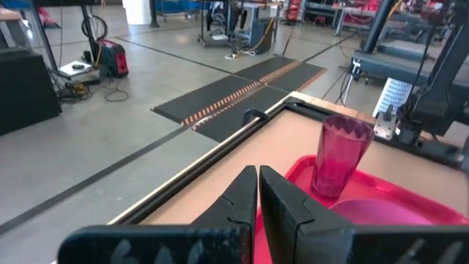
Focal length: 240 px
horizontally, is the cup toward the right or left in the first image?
right
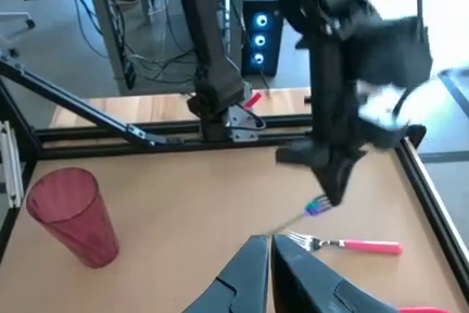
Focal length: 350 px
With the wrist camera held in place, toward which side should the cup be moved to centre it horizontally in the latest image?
right
